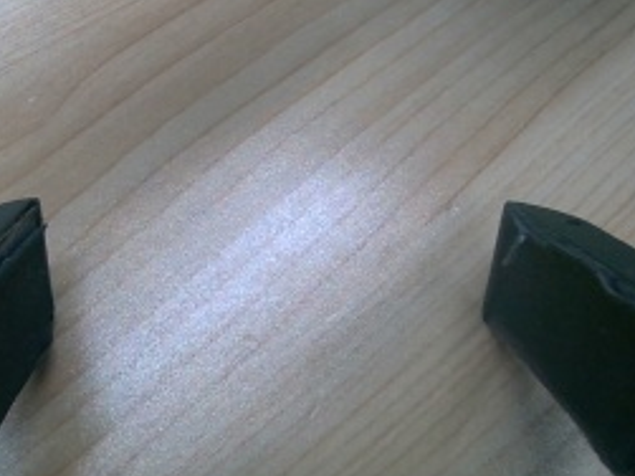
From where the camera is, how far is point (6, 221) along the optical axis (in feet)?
0.245

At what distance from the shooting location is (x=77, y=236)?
0.103 meters

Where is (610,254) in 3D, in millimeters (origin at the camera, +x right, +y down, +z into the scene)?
(35, 2, 72)

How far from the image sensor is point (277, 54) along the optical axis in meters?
0.130

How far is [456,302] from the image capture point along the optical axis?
0.361 ft

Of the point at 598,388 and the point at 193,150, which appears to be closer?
the point at 598,388

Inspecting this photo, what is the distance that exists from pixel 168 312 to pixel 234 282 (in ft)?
0.045

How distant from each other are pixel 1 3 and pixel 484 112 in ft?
0.388

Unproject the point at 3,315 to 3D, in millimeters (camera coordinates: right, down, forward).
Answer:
(-44, 11, 71)

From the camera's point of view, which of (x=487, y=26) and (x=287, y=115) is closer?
(x=287, y=115)

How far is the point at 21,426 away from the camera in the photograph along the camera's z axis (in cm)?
8.7

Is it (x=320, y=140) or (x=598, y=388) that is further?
(x=320, y=140)

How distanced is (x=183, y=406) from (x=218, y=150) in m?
0.053

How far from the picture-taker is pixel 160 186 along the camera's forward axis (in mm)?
111

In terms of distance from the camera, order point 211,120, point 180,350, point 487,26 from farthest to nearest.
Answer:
point 487,26 > point 211,120 > point 180,350

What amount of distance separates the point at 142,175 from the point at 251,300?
0.115 ft

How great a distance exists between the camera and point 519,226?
0.081 metres

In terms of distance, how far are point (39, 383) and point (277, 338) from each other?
0.043m

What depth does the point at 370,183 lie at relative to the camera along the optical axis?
0.119 metres

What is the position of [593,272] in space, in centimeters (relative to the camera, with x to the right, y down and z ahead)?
(3.2, 0.4, 6.9)

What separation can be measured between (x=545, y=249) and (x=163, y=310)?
0.210 feet

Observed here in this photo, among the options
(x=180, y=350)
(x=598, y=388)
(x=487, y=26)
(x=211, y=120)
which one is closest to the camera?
(x=598, y=388)

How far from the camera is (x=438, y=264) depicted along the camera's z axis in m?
0.113
